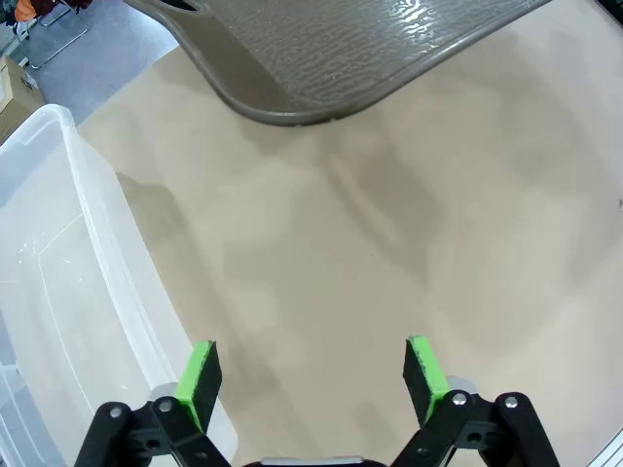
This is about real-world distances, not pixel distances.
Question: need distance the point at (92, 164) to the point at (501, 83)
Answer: approximately 35.8 cm

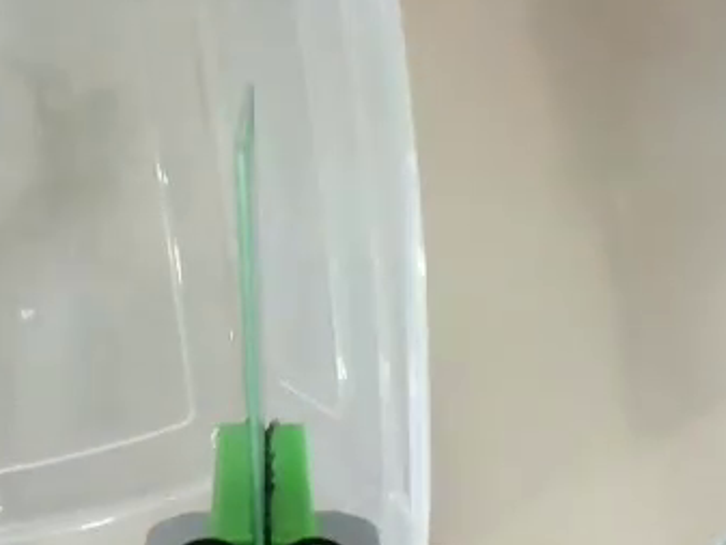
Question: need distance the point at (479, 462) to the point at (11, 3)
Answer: approximately 29.2 cm

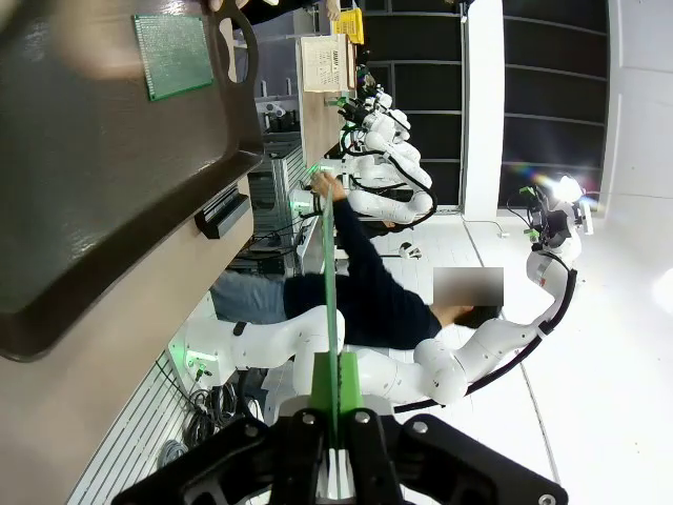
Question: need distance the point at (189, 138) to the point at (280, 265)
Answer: approximately 165.5 cm

